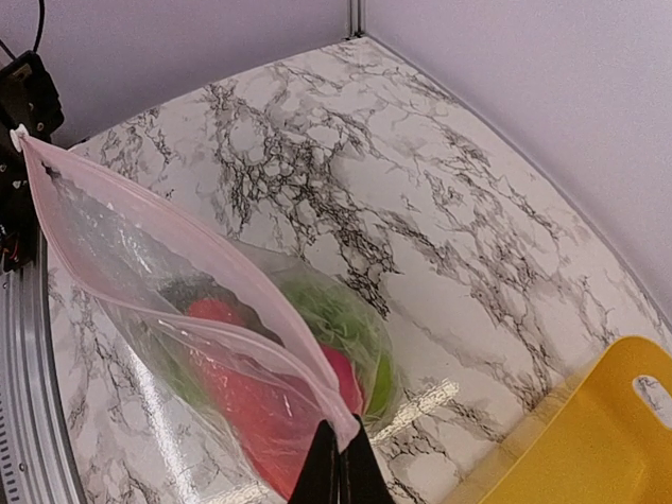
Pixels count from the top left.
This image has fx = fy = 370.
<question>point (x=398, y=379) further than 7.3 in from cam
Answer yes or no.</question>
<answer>Yes.</answer>
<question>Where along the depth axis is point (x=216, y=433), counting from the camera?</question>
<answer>31.3 cm.</answer>
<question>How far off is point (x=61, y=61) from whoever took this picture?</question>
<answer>47.7 cm.</answer>
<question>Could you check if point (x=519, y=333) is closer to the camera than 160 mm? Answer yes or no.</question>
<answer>No.</answer>
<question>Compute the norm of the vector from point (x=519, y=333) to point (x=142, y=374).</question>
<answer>40.9 cm.</answer>
